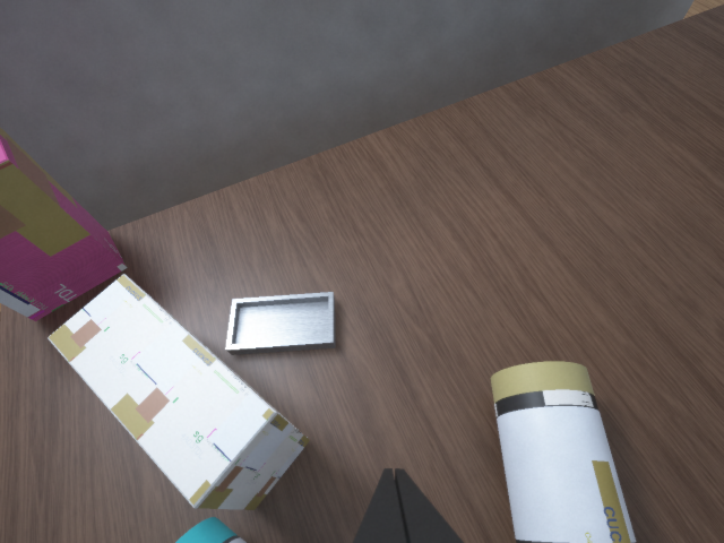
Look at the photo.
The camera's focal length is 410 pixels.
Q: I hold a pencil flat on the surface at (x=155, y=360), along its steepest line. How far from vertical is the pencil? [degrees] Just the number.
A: 90
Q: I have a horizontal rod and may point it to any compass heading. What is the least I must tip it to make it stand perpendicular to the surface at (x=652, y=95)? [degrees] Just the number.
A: 90
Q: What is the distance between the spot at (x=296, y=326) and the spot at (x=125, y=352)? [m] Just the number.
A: 0.114
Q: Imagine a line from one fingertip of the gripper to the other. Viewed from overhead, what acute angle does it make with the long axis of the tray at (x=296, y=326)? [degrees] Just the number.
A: 3
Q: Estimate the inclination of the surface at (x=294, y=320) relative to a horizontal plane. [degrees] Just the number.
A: 0
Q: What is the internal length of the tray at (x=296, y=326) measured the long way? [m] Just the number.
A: 0.067
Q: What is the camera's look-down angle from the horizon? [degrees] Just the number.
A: 59
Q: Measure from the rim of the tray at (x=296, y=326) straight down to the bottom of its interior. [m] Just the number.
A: 0.008
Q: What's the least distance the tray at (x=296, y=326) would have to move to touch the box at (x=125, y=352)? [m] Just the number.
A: 0.007
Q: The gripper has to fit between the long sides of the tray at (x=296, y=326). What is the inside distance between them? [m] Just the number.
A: 0.032
